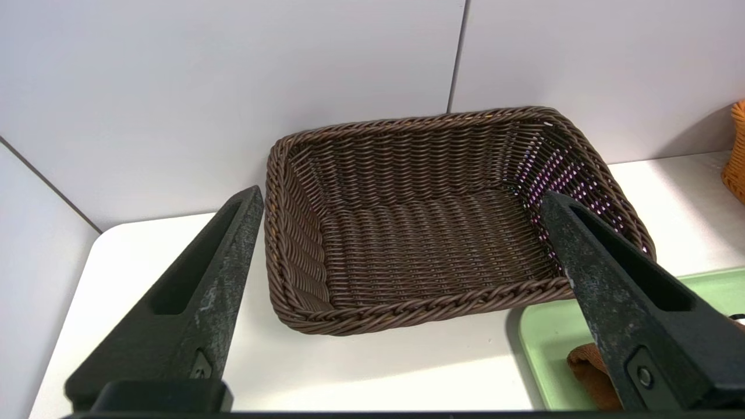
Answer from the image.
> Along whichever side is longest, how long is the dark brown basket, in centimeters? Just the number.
29.6
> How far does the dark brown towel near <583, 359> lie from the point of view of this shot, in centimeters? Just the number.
30.3
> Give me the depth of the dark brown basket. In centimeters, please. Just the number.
39.2
